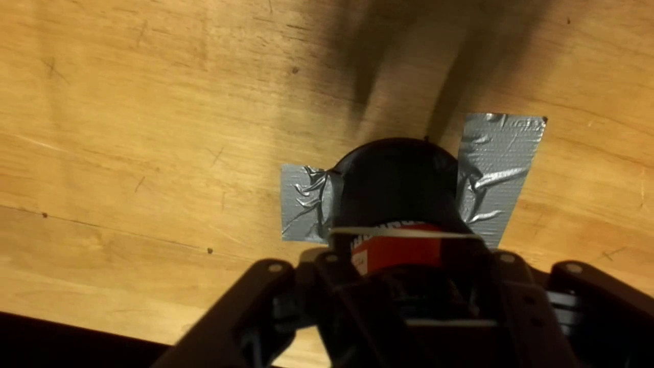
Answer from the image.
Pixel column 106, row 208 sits 30 cm from the camera.
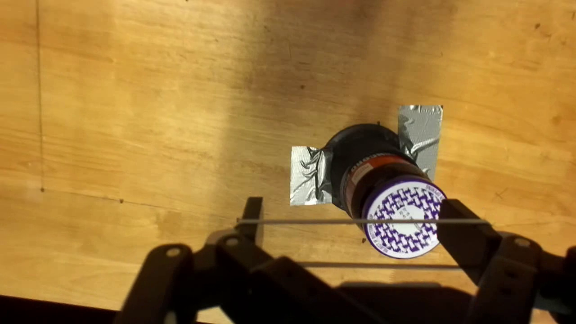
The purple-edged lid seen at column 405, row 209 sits 24 cm from the camera.
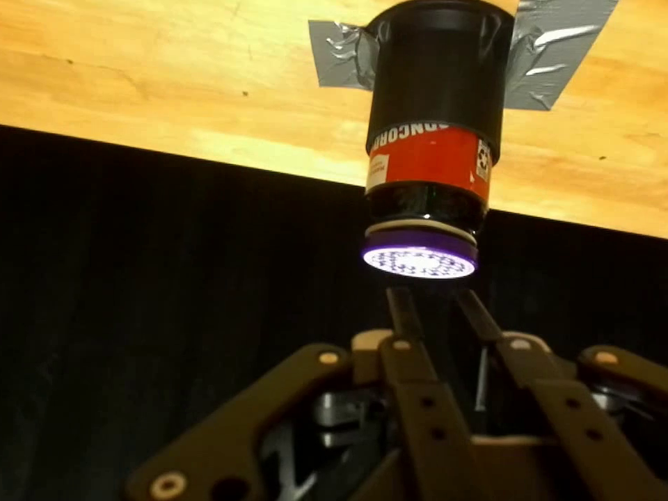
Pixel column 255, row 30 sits 33 cm from the camera.
